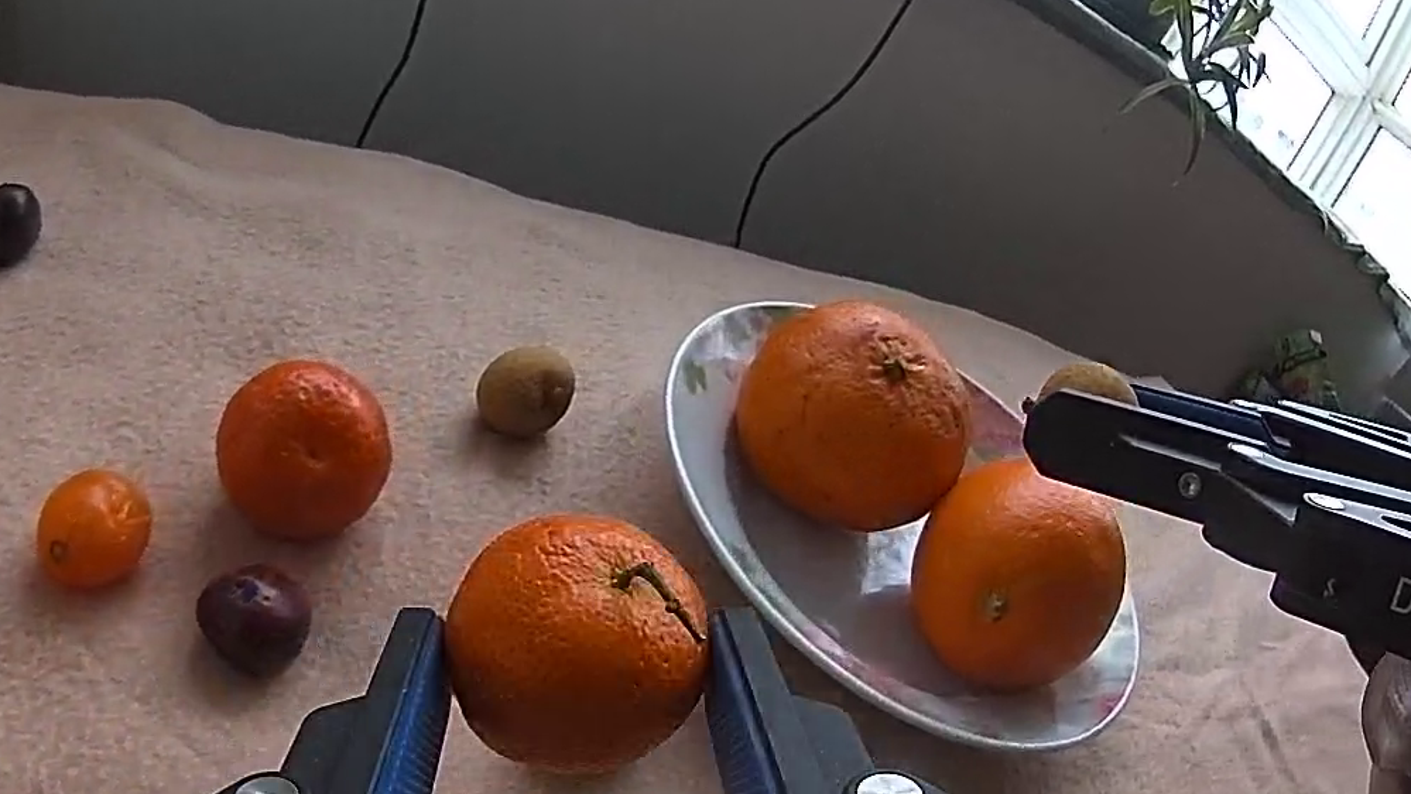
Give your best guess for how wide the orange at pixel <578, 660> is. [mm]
33 mm
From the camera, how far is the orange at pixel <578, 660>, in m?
0.102 m
